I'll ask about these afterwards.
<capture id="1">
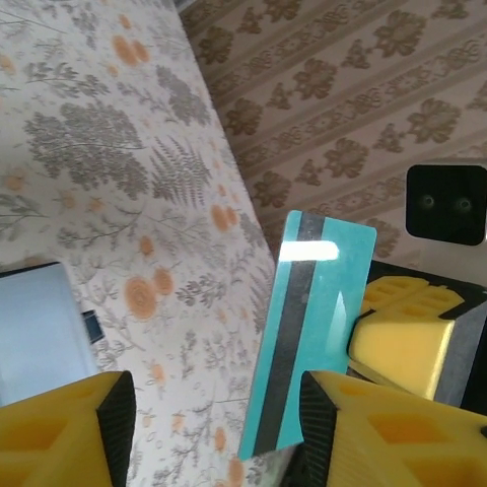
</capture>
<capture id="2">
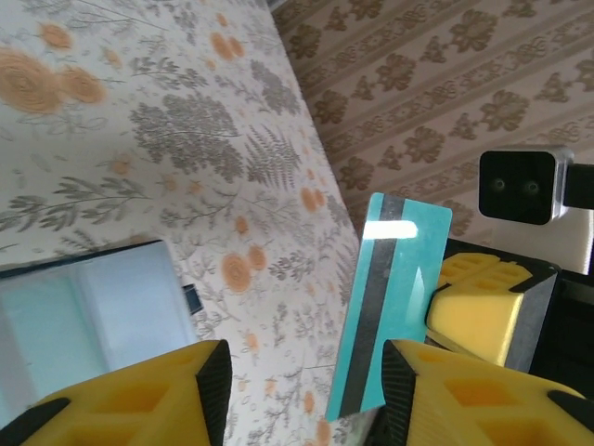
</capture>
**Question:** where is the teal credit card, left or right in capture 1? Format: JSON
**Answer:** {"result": "right"}

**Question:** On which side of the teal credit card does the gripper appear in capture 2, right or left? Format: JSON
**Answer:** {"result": "left"}

